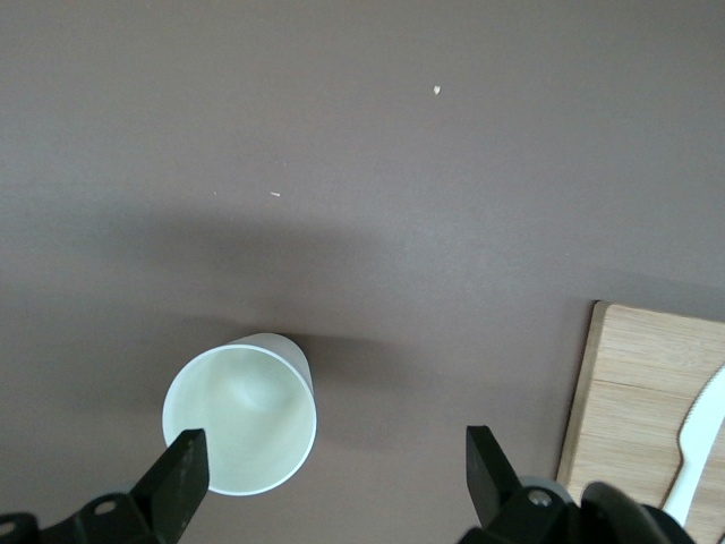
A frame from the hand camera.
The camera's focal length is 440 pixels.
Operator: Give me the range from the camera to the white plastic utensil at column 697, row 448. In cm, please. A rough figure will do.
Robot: Its depth is about 29 cm.
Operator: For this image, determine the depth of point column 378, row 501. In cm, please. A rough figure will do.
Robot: Somewhere near 30 cm.
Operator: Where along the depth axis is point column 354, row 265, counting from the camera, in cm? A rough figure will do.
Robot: About 29 cm from the camera.
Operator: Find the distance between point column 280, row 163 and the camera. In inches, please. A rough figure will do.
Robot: 11 in from the camera.
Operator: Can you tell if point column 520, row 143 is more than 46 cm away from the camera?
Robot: Nope.
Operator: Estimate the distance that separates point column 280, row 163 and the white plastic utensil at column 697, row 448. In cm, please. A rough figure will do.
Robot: Approximately 34 cm.
